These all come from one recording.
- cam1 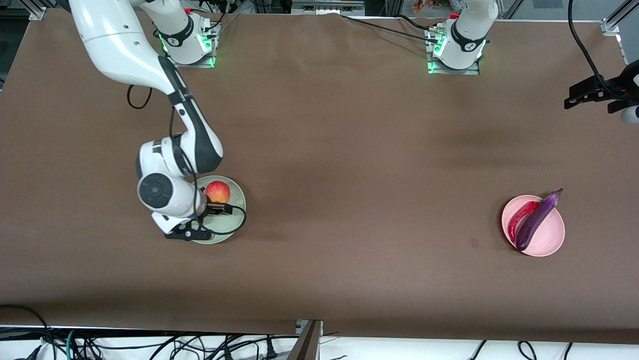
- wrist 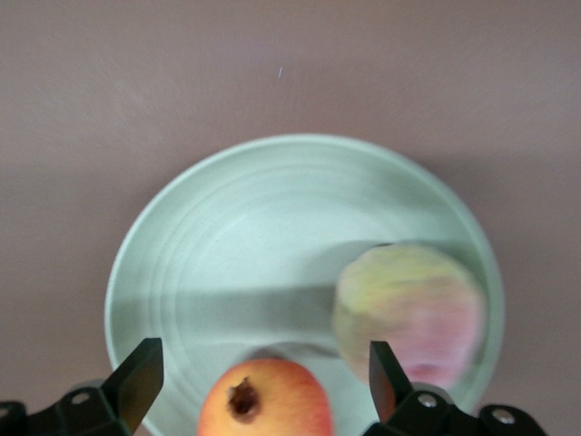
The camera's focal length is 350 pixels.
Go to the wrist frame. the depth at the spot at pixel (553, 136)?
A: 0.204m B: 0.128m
A: 0.204m
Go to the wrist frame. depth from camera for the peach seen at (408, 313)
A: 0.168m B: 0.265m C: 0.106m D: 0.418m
A: 0.168m
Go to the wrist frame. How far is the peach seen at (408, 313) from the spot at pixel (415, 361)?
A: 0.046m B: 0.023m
B: 0.023m
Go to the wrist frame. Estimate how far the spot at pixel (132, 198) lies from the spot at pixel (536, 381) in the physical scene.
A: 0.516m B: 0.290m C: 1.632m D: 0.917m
B: 0.290m
